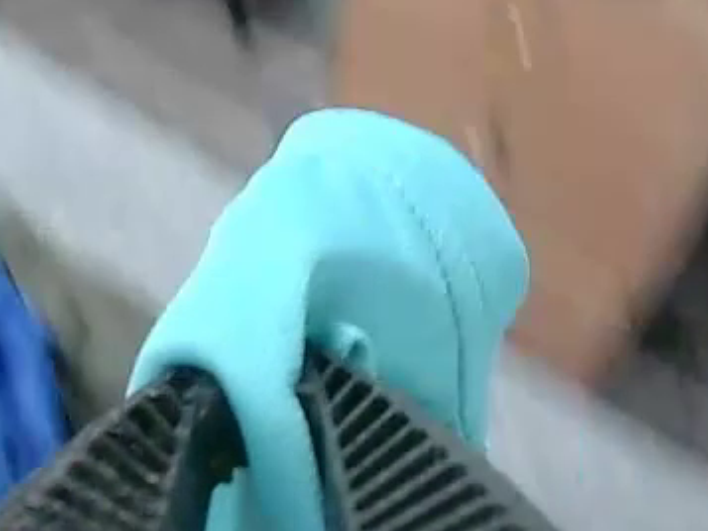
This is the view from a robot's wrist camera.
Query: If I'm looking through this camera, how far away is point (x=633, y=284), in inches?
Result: 40.9
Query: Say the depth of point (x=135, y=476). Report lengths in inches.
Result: 3.9
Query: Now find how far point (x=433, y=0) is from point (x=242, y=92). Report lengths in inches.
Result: 29.1
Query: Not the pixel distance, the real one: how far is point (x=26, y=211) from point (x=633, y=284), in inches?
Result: 29.6
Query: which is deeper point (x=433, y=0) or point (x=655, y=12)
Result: point (x=433, y=0)
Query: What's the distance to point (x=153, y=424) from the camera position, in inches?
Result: 4.3
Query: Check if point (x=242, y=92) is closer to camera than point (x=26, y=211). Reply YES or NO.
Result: NO
